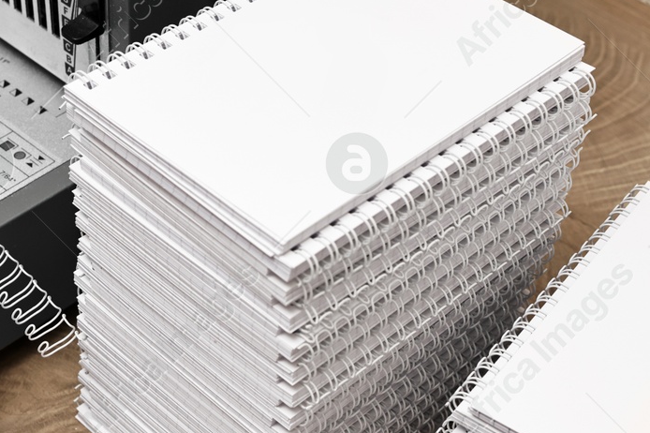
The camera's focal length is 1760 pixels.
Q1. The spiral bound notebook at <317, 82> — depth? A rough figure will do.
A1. ~668 millimetres

